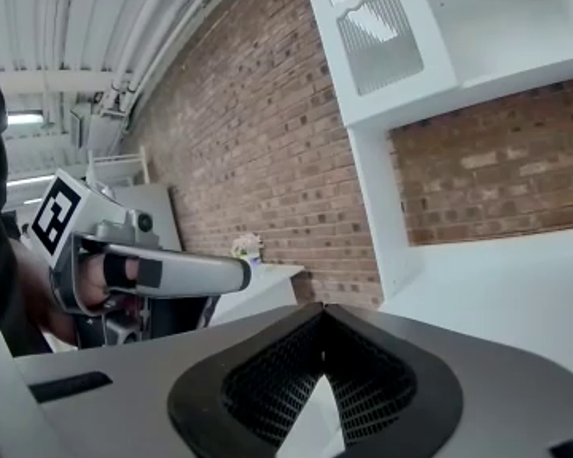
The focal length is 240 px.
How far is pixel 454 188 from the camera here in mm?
673

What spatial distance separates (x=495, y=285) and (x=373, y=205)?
0.405 metres

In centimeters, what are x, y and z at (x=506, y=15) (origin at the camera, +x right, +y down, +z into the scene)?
(60.2, -57.6, 32.8)

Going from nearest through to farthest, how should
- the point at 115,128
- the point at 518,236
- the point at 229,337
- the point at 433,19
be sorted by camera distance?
the point at 229,337 < the point at 433,19 < the point at 518,236 < the point at 115,128

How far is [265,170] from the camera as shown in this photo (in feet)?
4.246

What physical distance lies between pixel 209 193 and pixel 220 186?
18.1 centimetres

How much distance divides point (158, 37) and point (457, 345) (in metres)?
2.288

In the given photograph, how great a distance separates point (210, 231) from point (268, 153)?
3.029 ft

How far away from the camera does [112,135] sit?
3266 mm

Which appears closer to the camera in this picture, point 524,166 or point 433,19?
point 433,19

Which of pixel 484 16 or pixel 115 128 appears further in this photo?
pixel 115 128

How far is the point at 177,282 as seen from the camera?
0.519 ft

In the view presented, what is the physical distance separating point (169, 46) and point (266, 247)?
178.0 centimetres

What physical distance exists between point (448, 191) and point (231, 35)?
59.55 inches

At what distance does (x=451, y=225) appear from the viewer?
0.715 m

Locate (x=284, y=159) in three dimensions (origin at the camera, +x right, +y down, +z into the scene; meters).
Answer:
(-0.017, -0.345, 1.177)

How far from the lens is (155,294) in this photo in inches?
6.16

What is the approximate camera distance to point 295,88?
1.006 meters

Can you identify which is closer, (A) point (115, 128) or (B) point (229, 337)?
(B) point (229, 337)

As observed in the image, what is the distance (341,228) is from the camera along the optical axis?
1.057 m

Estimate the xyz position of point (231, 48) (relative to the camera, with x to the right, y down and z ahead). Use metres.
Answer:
(-0.381, -1.096, 1.237)

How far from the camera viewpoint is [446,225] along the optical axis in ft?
2.387

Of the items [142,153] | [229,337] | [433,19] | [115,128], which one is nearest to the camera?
[229,337]
